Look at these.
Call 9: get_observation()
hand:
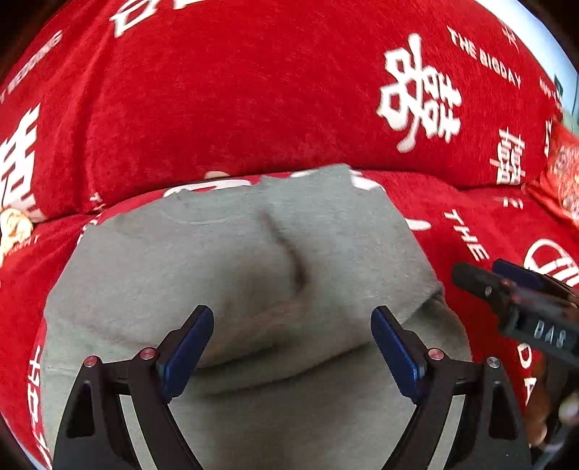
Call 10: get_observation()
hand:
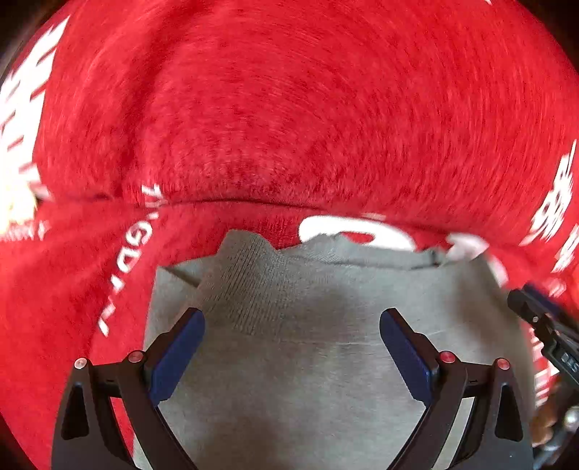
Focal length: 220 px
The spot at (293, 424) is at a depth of 11.0 cm.
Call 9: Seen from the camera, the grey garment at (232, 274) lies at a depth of 18.3 cm.
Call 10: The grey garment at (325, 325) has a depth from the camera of 15.5 cm.
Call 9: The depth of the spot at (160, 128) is 23.4 cm.
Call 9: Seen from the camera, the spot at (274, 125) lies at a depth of 26.2 cm.
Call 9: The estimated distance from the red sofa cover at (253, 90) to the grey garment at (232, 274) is 22.4 cm.
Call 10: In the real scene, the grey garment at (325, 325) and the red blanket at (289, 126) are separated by 14.2 cm, point to point.
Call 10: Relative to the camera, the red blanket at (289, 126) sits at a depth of 13.3 cm.
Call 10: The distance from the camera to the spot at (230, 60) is 10.1 cm.
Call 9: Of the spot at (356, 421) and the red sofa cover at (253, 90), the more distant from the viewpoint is the red sofa cover at (253, 90).
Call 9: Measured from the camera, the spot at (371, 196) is 24.7 cm away.
